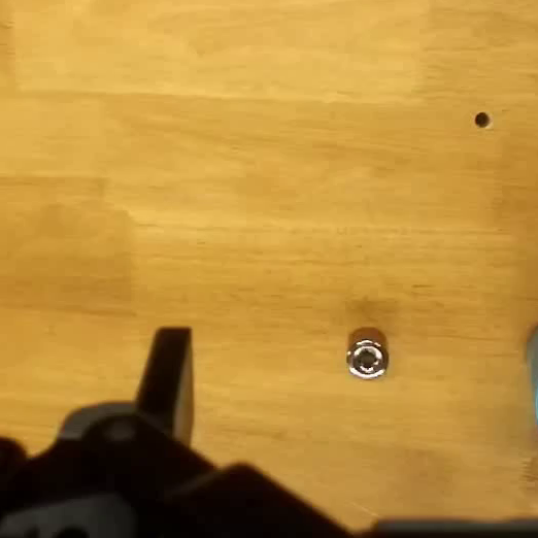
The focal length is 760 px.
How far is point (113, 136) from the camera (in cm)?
49.8
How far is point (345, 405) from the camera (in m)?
0.517
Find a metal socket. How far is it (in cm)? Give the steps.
Location: (366, 357)
Edges: (367, 327), (367, 378)
Size in pixels = 378 - 327 = 51 px
Real size ~ 3.3 cm
Distance from the camera = focal length * real size / size in pixels = 760 * 3.3 / 51 = 49.2 cm
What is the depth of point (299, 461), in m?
0.532
